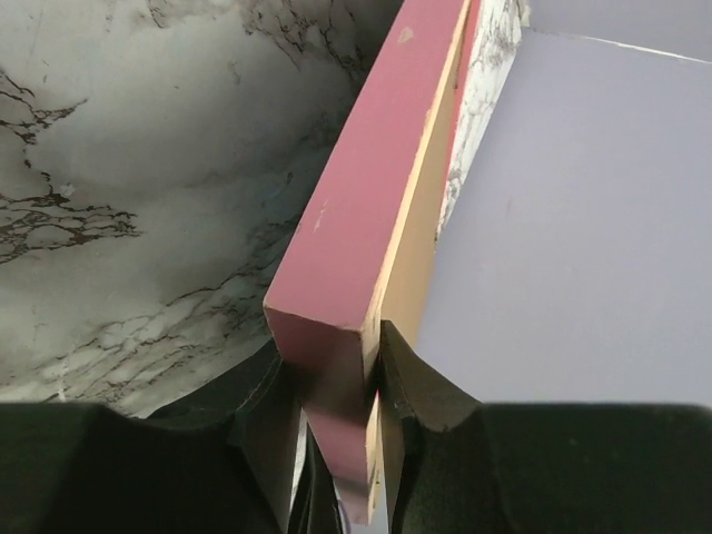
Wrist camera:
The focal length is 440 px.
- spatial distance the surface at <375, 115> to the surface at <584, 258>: 620 millimeters
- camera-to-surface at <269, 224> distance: 267 millimeters
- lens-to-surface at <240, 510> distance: 68 millimeters
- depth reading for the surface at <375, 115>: 123 millimeters
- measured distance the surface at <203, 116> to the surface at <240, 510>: 169 millimeters
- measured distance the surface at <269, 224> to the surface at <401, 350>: 177 millimeters
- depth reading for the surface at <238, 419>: 67 millimeters
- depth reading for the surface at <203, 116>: 190 millimeters
